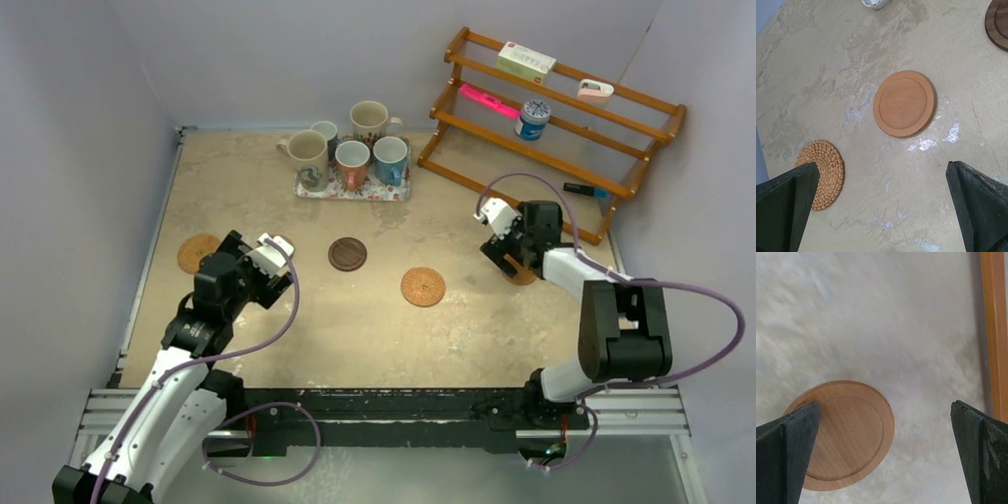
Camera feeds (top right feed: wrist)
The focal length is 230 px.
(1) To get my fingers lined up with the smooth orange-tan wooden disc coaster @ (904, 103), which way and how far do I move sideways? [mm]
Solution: 20 millimeters to the right to line up with the smooth orange-tan wooden disc coaster @ (904, 103).
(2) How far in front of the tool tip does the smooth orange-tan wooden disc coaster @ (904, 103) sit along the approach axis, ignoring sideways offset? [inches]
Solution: Looks like 5.6 inches.
